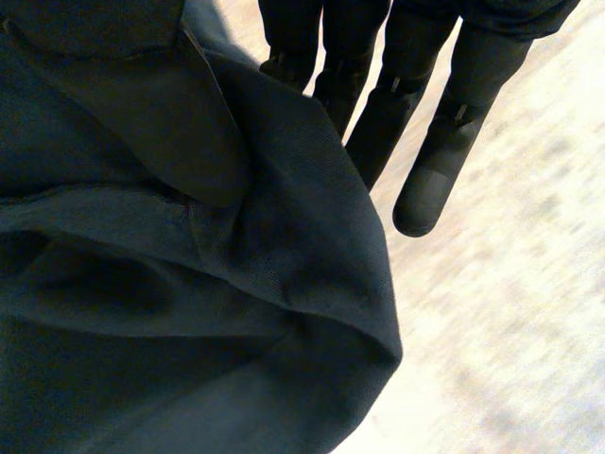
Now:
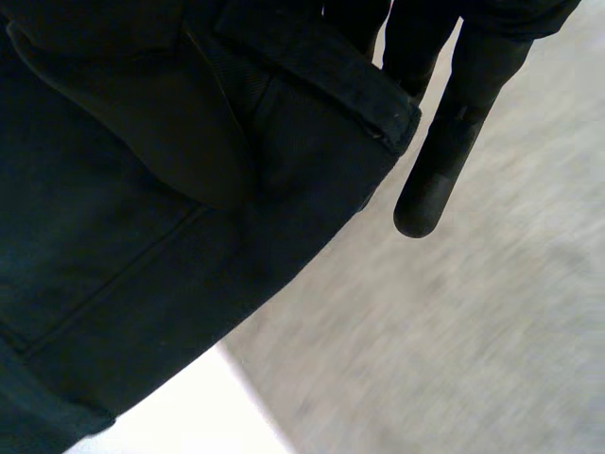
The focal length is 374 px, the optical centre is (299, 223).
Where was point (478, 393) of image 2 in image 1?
[589, 336]
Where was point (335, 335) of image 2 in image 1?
[410, 259]
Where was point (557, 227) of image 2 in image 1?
out of view
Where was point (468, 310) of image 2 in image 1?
[584, 239]
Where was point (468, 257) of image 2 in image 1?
[590, 178]
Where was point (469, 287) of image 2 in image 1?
[588, 212]
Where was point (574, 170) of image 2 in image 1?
out of view
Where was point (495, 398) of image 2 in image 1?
out of view
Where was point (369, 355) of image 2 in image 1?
[451, 284]
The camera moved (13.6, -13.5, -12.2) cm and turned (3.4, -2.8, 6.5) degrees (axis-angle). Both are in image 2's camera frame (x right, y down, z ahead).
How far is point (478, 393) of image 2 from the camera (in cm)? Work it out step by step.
Same point in image 1: (589, 336)
Lens distortion: small
Without the rotation = (589, 336) rotated by (-3.4, 2.8, -6.5) degrees = (638, 329)
Shift in x = 638 - 478 = 160 px
Pixels from centre = 638 - 299 = 339 px
Depth = (focal length * move right - pixels from centre * move ahead) / shift = (374 * 13.6 - 339 * (-12.2)) / 160 = (5086.4 - (-4135.8)) / 160 = 9222.2 / 160 = 57.6 cm
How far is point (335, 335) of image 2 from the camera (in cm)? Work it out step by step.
Same point in image 1: (410, 259)
Lens distortion: small
Without the rotation = (410, 259) rotated by (-3.4, 2.8, -6.5) degrees = (436, 268)
Shift in x = 436 - 335 = 101 px
Pixels from centre = 436 - 299 = 137 px
Depth = (focal length * move right - pixels from centre * move ahead) / shift = (374 * 13.6 - 137 * (-12.2)) / 101 = (5086.4 - (-1671.4)) / 101 = 6757.8 / 101 = 66.9 cm
